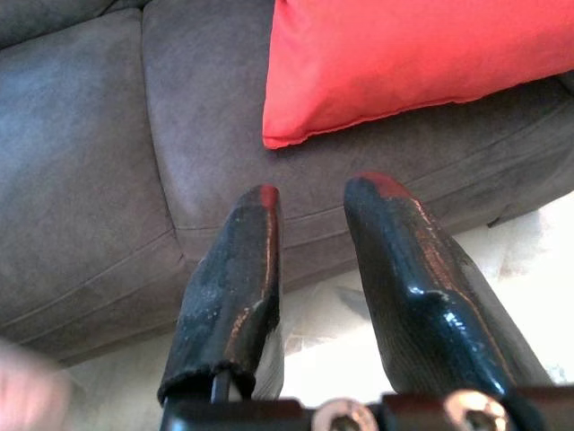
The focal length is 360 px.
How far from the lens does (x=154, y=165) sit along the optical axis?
42.9cm

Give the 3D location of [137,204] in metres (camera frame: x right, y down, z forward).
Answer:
(-0.172, -0.004, 0.419)

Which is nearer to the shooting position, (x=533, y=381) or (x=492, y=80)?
(x=533, y=381)

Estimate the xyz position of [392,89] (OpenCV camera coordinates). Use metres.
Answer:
(0.094, -0.105, 0.321)

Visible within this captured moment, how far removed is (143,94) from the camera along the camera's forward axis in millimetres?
479

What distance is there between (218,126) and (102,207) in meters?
0.16

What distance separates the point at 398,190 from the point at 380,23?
0.27 meters

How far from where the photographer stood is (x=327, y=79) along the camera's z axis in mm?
316

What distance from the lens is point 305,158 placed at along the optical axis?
1.260 ft

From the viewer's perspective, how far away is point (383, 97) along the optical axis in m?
0.33

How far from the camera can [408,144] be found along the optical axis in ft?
1.27

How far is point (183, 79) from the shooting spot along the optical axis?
460 mm

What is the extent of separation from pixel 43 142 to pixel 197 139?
0.21 meters

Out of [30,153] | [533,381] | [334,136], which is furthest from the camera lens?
[30,153]

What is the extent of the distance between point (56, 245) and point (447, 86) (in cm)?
44.1

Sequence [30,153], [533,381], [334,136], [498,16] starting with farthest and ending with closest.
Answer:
[30,153] > [334,136] > [498,16] > [533,381]

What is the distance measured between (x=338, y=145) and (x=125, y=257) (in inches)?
10.61

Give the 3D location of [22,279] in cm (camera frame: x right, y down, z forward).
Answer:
(-30.1, 8.2, 41.2)

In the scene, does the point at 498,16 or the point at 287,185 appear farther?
the point at 287,185

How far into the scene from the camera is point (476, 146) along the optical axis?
0.40 metres

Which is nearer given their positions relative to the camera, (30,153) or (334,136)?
(334,136)

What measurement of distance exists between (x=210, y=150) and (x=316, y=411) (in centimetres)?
37.0

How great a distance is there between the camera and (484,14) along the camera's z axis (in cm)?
29.6
